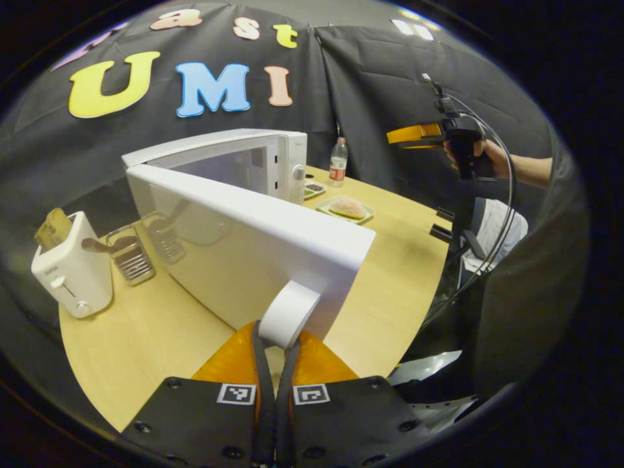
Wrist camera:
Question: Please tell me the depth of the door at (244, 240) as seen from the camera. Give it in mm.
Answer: 129 mm

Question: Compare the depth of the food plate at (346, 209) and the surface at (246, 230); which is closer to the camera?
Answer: The surface at (246, 230)

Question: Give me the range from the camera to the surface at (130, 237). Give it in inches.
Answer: 13 in

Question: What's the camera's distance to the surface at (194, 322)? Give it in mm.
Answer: 288 mm

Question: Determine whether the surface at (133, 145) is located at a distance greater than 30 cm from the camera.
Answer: Yes

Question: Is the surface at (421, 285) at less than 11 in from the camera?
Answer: No

